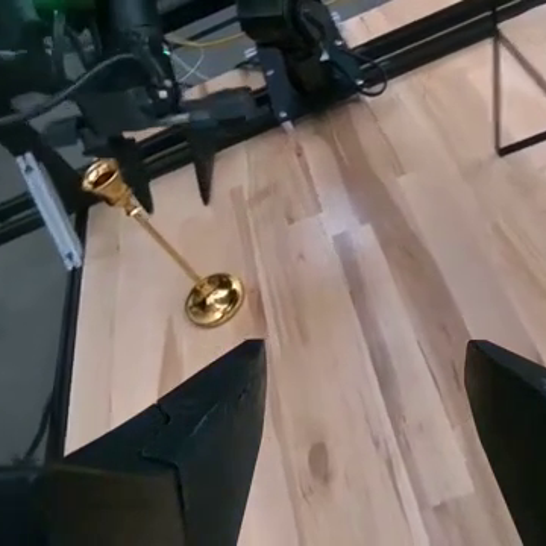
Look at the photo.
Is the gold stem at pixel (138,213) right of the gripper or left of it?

Looks like left.

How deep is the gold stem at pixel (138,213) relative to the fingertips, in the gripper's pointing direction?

The gold stem at pixel (138,213) is 30.7 centimetres ahead.

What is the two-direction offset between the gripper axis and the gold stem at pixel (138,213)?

The sideways and vertical offset from the gripper's axis to the gold stem at pixel (138,213) is 17.1 centimetres to the left and 4.2 centimetres down.

